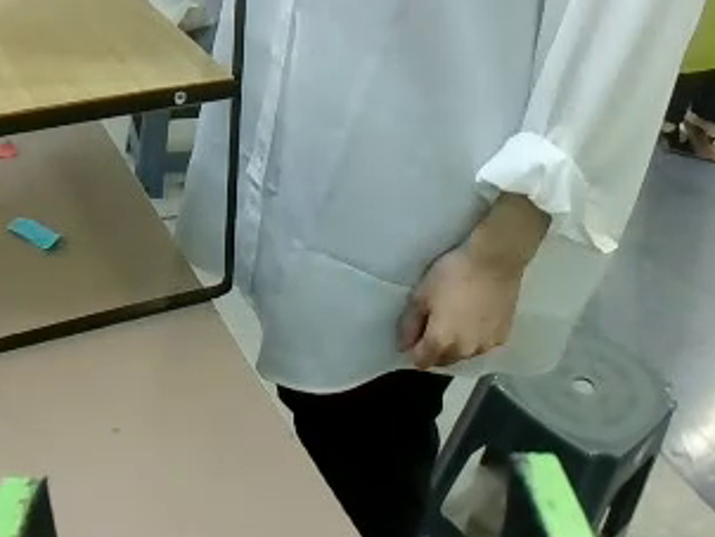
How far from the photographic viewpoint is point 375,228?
2.171ft

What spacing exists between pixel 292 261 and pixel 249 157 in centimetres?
9.2

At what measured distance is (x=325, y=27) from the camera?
612mm

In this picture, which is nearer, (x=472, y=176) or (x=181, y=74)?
(x=181, y=74)

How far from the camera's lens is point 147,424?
47.9cm

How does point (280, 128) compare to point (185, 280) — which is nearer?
point (185, 280)

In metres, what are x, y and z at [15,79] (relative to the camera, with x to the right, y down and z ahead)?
(-0.197, -0.111, 0.460)

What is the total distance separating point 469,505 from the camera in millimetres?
1403

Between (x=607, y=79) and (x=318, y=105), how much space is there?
219 mm

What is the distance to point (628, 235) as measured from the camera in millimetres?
2378

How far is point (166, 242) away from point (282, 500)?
0.256m

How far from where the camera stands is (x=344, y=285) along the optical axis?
69.0 centimetres

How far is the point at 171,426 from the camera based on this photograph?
0.479 m

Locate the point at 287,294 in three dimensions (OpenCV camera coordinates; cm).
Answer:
(-5.8, 2.2, 71.0)

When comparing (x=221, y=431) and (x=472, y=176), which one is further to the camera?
(x=472, y=176)

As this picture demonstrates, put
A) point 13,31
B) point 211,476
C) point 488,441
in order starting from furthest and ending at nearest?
1. point 488,441
2. point 13,31
3. point 211,476

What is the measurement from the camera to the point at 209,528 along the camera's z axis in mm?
425

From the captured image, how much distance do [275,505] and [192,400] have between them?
9.2 centimetres

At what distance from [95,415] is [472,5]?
1.210 ft

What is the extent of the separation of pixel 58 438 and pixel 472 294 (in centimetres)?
30.2

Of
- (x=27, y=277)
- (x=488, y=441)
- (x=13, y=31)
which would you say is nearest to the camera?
(x=13, y=31)

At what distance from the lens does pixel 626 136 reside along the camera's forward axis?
1.862 feet

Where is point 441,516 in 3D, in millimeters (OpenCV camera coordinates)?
(145, 410, 1374)
